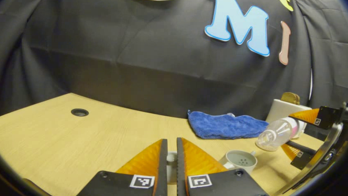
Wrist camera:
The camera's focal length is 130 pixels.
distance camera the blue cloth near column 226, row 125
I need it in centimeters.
45.4 cm.
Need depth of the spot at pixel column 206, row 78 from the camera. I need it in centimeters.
50.9 cm.
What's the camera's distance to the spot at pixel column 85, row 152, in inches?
7.5 in.
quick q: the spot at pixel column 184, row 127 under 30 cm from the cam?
No.
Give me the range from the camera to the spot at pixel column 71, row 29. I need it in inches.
13.3 in.
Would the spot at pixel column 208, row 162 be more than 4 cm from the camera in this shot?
Yes.
